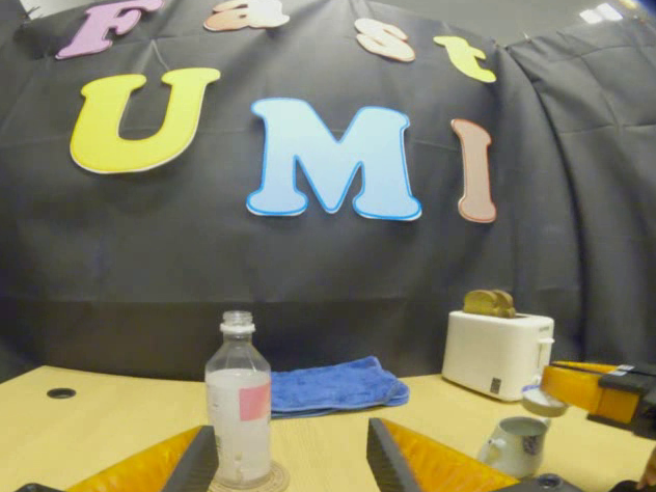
how far point <524, 157> from point <462, 82>
Answer in m.
=> 0.324
For point <346, 162> and point <219, 404>, whose distance to the camera is larger?
=> point <346, 162>
Point <329, 402> or point <458, 188>, farther from camera?
=> point <458, 188>
Point <376, 81> is how far from the camera, in m?
=> 0.777
How far away does point <524, 157> sit from the point where this was shot, in m?
=> 0.898
